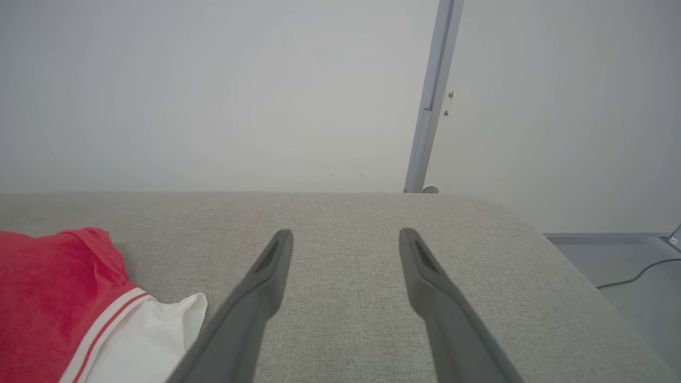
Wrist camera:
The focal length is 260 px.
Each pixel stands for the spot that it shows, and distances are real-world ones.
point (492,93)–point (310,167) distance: 424 millimetres
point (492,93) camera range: 557 millimetres
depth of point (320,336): 211 millimetres
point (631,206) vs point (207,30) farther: point (631,206)
